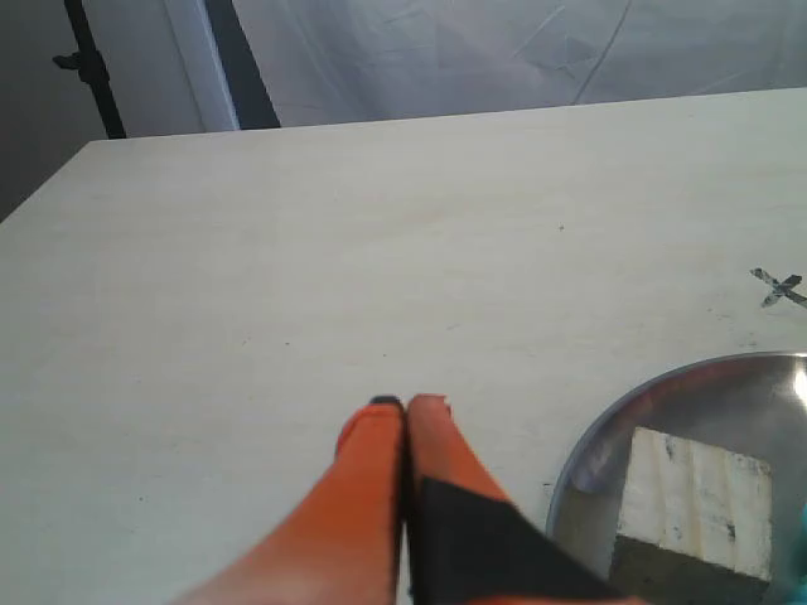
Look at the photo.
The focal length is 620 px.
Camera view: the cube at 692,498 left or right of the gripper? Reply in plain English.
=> Horizontally, the cube at 692,498 is offset from the gripper to the right.
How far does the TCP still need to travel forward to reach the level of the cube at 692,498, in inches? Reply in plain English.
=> The axial distance from the jaws to the cube at 692,498 is 3 in.
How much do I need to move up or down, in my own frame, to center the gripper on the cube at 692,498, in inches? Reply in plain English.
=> In the end effector frame, the vertical misalignment between the approach axis and the cube at 692,498 is 3 in down.
